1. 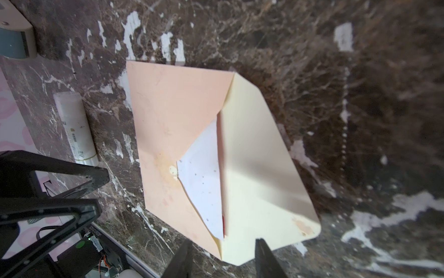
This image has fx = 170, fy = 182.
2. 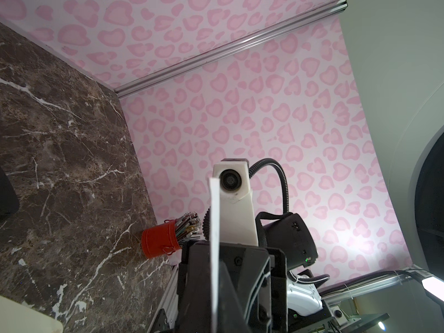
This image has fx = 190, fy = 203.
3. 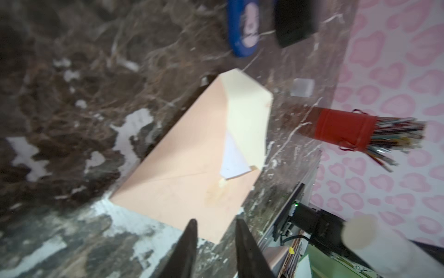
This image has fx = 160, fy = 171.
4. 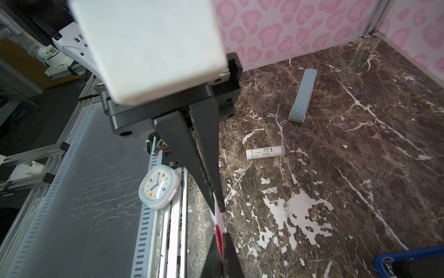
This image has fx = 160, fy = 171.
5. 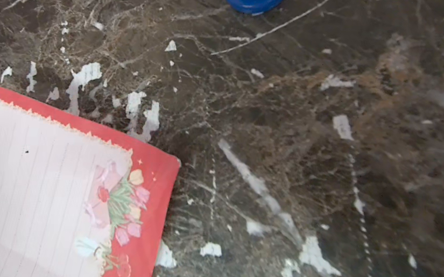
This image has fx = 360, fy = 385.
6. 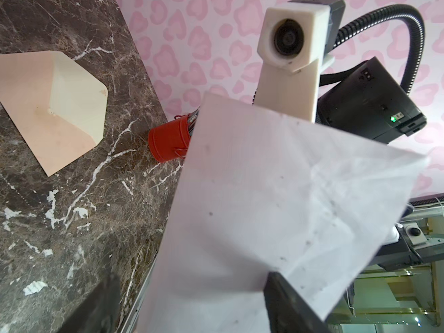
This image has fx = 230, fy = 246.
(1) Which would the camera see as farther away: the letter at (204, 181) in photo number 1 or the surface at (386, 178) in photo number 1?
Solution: That would be the letter at (204, 181) in photo number 1.
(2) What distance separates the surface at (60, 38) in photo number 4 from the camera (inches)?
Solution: It's 10.6 inches away.
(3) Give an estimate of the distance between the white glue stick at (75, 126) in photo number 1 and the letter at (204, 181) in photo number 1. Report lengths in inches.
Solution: 7.5 inches
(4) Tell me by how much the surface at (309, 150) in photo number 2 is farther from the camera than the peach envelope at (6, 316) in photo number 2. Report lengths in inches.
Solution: The gap is 22.5 inches.
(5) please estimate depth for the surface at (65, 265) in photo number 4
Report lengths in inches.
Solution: Roughly 15.5 inches.
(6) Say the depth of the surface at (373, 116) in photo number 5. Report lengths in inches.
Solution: Its depth is about 7.1 inches.
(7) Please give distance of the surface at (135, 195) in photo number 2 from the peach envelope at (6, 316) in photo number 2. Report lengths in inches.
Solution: 16.3 inches
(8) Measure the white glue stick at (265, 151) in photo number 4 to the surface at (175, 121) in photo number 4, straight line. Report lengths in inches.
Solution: It comes to 13.1 inches.
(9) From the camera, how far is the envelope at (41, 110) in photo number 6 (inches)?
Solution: That's 11.8 inches.
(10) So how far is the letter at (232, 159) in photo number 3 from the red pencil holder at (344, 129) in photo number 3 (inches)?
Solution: Straight line: 15.2 inches.
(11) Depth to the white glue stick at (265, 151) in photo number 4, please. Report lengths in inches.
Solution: I'd estimate 15.7 inches.
